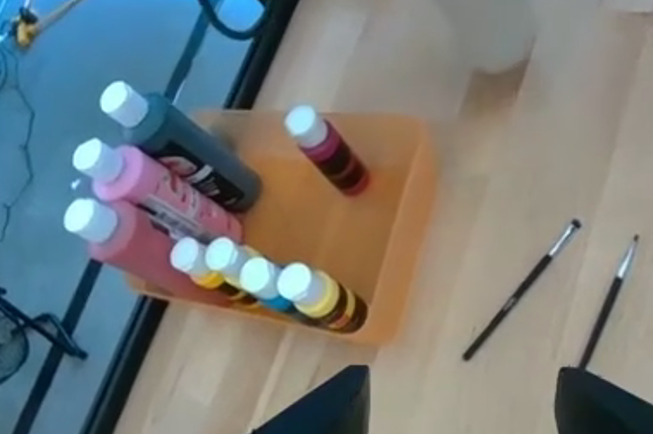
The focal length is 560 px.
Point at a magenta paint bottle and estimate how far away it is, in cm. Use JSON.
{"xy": [131, 178], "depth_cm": 42.8}
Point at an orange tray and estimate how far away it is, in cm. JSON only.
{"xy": [354, 236], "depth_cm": 50.6}
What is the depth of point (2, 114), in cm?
237.4
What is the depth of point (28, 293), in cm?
196.7
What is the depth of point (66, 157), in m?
2.132
